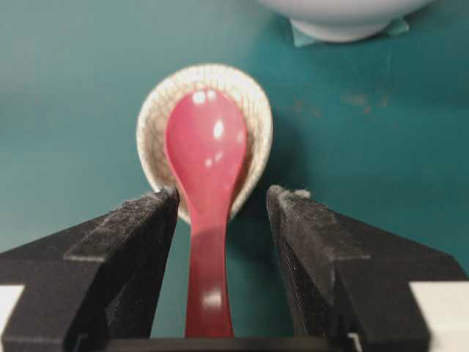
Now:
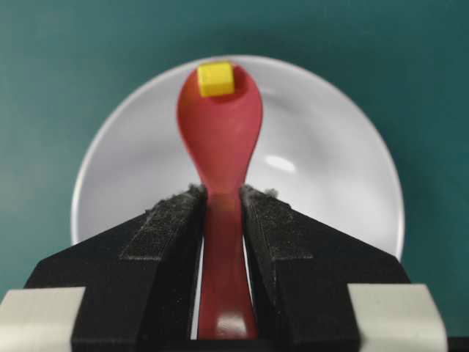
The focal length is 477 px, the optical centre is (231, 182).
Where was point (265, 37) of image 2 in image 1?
out of view
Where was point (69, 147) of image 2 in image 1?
out of view
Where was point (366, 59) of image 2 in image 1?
out of view
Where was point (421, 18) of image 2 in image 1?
out of view
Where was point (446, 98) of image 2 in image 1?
out of view
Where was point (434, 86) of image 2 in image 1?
out of view
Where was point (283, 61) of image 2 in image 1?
out of view
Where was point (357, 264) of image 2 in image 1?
on the gripper
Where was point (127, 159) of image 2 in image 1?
out of view
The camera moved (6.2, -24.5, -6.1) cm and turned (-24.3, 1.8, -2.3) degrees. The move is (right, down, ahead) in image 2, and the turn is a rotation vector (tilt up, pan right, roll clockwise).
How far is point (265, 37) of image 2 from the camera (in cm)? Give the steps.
Match in image 1: out of view, so can't triangulate
Depth by eye ≈ 30.3 cm
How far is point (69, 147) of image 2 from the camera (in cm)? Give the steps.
Match in image 1: out of view, so can't triangulate
Depth by eye ≈ 30.1 cm
